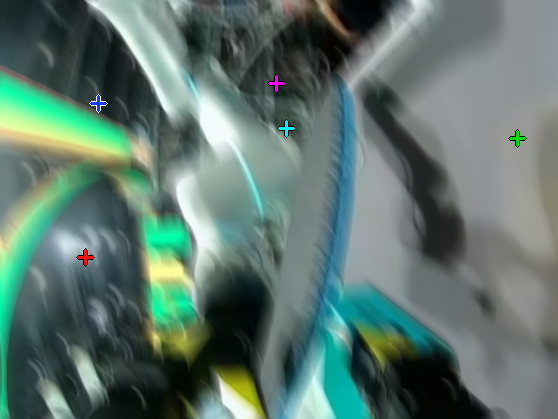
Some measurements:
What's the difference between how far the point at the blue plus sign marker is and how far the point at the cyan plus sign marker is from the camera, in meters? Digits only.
2.52
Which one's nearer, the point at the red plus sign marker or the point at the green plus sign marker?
point at the green plus sign marker
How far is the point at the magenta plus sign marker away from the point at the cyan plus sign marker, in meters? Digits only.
0.50
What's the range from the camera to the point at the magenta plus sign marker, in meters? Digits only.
2.48
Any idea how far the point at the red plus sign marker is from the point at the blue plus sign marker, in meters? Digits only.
3.42
